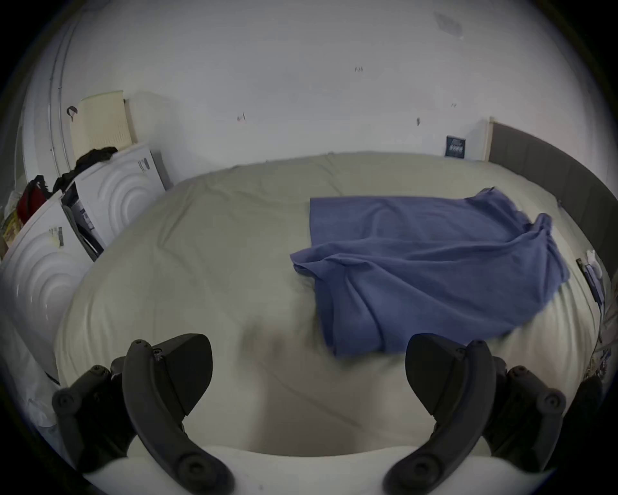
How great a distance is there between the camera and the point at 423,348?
0.067 metres

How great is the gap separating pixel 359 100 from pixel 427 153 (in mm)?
503

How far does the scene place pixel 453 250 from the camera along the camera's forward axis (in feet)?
0.650

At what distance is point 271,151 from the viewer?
90.3 centimetres

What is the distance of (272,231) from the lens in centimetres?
31.0

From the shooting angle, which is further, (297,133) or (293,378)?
(297,133)

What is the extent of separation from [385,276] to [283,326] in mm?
118

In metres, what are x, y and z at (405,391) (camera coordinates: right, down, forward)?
(0.081, 0.121, 0.109)

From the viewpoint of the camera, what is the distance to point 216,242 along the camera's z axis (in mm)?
306

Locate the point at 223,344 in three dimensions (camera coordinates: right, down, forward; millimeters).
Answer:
(-91, 102, 162)

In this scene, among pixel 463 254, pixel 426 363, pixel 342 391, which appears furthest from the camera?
pixel 463 254

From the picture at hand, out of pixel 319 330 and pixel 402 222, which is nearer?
pixel 319 330

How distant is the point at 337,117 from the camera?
77.9cm

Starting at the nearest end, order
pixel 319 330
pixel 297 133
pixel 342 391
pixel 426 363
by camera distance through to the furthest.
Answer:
1. pixel 426 363
2. pixel 342 391
3. pixel 319 330
4. pixel 297 133

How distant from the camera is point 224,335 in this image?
171 mm

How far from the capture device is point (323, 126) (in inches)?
32.01

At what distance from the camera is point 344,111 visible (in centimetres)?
75.7

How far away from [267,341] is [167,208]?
2.083 ft

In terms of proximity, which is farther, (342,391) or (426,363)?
(342,391)

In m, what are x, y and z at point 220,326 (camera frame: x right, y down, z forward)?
(-0.100, 0.089, 0.179)

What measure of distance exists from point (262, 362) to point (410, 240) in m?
0.242

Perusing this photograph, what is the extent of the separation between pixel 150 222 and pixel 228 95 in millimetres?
769

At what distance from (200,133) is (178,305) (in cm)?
106.7
